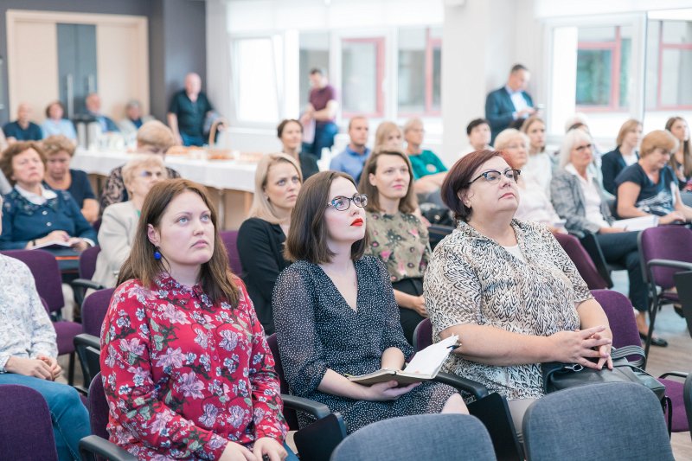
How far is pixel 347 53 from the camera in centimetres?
1127

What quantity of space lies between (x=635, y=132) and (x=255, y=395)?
17.9 feet

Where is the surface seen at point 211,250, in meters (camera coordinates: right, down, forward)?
(-0.37, 0.05, 2.35)

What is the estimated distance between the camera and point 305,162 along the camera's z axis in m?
6.44

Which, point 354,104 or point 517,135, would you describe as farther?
point 354,104

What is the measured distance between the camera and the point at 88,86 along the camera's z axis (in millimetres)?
12648

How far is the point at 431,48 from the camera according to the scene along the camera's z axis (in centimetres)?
1048

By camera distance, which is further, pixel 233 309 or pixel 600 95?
pixel 600 95

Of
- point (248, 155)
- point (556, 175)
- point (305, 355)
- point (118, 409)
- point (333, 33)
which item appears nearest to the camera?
point (118, 409)

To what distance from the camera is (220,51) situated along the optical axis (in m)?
12.9

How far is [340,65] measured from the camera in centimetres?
1134

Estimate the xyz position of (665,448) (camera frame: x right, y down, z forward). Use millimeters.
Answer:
(746, 509, 2014)

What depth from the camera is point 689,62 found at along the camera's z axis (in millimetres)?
8609

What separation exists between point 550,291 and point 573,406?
893mm

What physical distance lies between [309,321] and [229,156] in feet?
20.8

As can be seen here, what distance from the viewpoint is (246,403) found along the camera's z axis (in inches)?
91.3

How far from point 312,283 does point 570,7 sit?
7.02 metres

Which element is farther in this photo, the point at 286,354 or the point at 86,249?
the point at 86,249

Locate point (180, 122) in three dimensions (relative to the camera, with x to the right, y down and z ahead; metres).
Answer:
(-2.38, -1.55, 12.39)

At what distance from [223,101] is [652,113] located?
21.5 feet

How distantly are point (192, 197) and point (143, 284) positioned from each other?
0.28 m

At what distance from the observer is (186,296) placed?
2.33 m

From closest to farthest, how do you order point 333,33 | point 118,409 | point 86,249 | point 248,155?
point 118,409 → point 86,249 → point 248,155 → point 333,33
